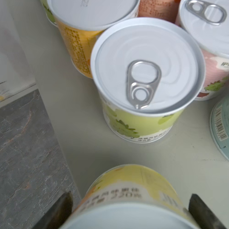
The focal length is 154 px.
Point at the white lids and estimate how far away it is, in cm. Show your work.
Position in the image: (166, 55)
Endpoints: (91, 66), (204, 66)
Apparent size = 204 - 91 = 113 px
Physical size: about 7.3 cm
Distance = focal length * physical size / apparent size = 154 * 7.3 / 113 = 9.9 cm
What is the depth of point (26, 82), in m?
0.562
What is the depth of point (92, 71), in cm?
9.5
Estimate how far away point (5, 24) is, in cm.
40.0
